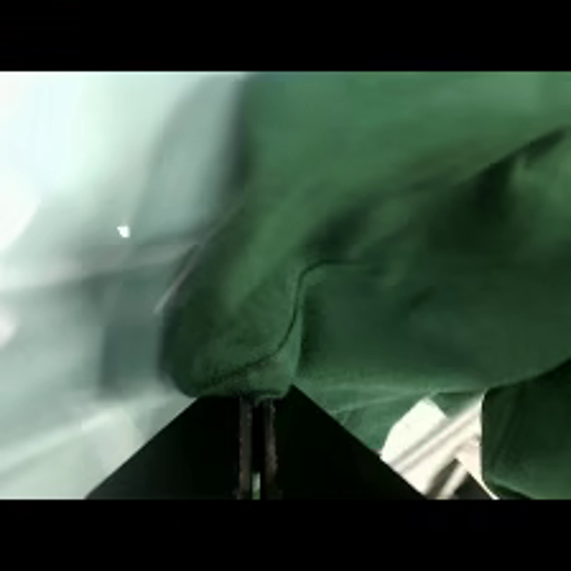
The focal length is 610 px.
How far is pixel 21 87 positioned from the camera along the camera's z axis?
88 millimetres

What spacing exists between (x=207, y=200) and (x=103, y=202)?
24 millimetres

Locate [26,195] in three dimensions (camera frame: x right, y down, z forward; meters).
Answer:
(-0.038, -0.016, 0.098)

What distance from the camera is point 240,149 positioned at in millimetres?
123

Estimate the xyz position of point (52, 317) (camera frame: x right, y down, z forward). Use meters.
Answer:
(-0.040, 0.004, 0.115)

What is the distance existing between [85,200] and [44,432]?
5.5cm

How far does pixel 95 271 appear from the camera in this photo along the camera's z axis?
0.12m

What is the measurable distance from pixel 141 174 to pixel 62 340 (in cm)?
3.6

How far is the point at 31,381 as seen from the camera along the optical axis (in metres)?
0.12

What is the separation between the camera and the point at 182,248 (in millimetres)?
128

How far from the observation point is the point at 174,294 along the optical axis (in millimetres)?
134

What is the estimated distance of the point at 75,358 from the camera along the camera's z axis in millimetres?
125

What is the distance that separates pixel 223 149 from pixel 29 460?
0.08 metres

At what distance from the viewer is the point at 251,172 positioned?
0.13 meters

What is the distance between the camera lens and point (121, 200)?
4.36 inches

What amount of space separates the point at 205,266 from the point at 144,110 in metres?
0.04

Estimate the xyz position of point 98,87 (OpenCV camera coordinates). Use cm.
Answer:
(-2.6, -3.2, 9.5)
